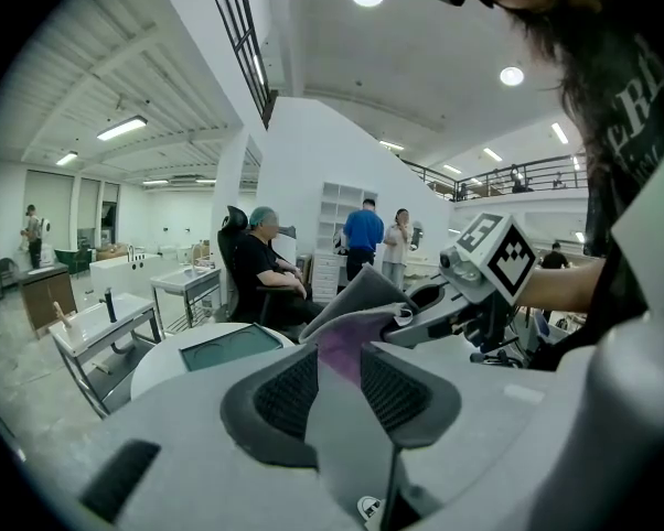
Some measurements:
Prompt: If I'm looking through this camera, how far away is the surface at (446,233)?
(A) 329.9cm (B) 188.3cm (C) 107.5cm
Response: (A) 329.9cm

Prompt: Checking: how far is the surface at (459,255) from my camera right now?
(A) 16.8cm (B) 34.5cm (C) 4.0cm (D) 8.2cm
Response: (A) 16.8cm

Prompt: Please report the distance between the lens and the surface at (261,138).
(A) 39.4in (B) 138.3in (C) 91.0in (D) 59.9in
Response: (C) 91.0in

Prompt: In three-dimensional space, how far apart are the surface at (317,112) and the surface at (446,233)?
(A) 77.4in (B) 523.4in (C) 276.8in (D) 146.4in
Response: (D) 146.4in

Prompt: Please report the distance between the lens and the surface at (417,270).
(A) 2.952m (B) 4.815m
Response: (A) 2.952m

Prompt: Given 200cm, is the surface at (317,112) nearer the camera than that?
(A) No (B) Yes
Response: (A) No

